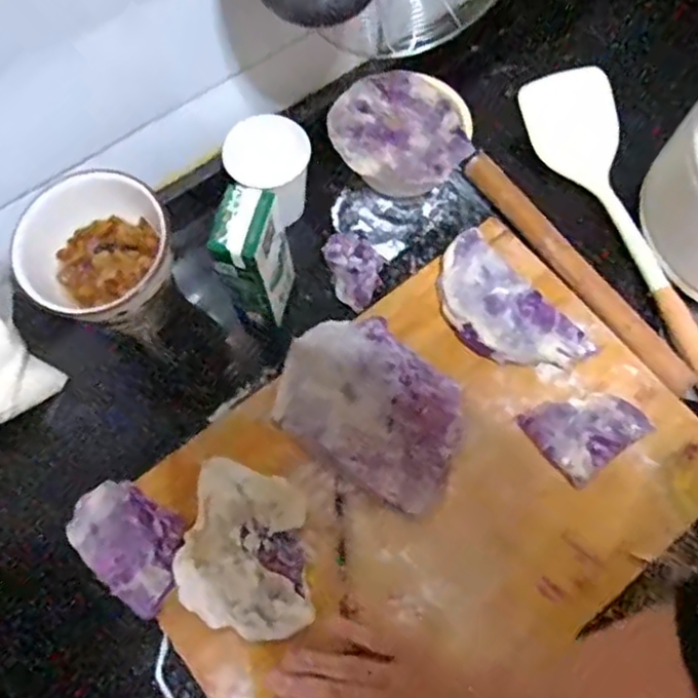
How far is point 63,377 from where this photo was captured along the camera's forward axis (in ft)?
1.92

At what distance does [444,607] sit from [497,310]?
9.53 inches

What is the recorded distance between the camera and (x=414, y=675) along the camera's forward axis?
0.48 metres

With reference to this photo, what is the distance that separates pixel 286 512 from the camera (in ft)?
1.72

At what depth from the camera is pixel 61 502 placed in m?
0.59

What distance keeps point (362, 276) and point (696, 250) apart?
0.28m

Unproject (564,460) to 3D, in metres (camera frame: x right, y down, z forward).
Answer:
(0.168, 0.087, 0.526)

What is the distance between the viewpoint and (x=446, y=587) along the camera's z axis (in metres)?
0.51

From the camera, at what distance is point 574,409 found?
1.775 feet

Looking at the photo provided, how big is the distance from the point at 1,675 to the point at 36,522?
0.12 m

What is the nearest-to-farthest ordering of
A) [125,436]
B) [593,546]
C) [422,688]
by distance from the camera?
1. [422,688]
2. [593,546]
3. [125,436]

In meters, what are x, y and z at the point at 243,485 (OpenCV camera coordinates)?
(-0.083, 0.107, 0.532)

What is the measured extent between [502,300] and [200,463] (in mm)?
286

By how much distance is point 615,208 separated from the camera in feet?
2.07

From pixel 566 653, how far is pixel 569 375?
0.22 meters

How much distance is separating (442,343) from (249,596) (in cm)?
25.6

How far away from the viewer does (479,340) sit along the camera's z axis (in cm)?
56.6

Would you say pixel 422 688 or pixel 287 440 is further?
pixel 287 440

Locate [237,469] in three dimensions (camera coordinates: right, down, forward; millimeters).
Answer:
(-89, 96, 536)

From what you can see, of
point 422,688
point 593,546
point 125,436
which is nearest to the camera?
point 422,688

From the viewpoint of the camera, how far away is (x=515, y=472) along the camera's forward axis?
1.785ft

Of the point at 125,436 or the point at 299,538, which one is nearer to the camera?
the point at 299,538
